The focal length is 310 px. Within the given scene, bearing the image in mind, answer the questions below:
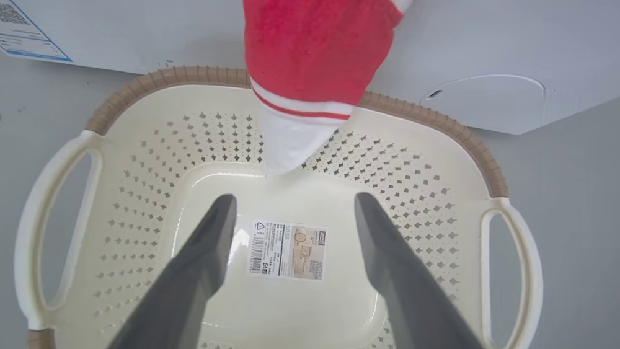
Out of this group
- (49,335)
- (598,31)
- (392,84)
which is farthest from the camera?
(392,84)

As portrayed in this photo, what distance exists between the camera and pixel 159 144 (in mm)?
253

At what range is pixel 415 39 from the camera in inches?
9.28

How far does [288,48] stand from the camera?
0.15 m

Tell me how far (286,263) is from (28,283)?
0.729ft

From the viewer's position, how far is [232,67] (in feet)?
0.94

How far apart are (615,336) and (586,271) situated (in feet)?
0.30

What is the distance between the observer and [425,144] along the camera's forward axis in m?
0.25

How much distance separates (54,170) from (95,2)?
14.1cm

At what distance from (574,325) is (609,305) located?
2.57 inches

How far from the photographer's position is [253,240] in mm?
332

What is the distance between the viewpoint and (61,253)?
30.2 centimetres

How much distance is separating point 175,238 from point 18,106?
0.767 feet

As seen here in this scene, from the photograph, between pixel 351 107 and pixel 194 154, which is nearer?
pixel 351 107

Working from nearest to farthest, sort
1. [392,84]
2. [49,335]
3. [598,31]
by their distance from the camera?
[49,335]
[598,31]
[392,84]

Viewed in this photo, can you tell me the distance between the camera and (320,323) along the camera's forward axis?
0.32 m

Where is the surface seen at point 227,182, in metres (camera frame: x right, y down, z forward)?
(-0.092, 0.009, 0.340)

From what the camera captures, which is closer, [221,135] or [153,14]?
[153,14]

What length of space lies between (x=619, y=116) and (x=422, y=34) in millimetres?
464

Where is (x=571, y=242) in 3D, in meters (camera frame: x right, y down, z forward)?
(0.351, 0.091, 0.404)

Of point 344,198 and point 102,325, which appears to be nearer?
point 102,325

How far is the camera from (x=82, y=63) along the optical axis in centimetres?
31.2

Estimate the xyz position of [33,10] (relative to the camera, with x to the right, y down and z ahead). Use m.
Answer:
(-0.225, -0.134, 0.236)
